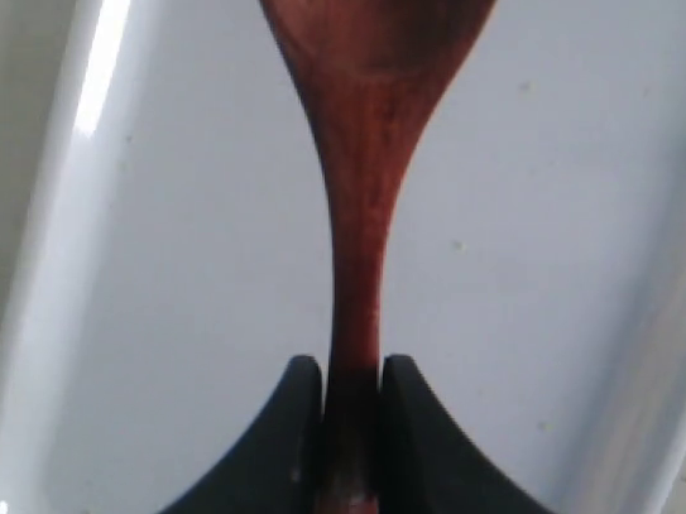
1. closer one? the point at (x=351, y=211) / the point at (x=617, y=408)
Format: JSON
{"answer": "point at (x=351, y=211)"}
2. Which is the closer of the two, the point at (x=377, y=110) or the point at (x=403, y=265)? Format: JSON
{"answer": "point at (x=377, y=110)"}
3. The point at (x=207, y=459): less than 10 cm from camera? Format: JSON
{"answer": false}
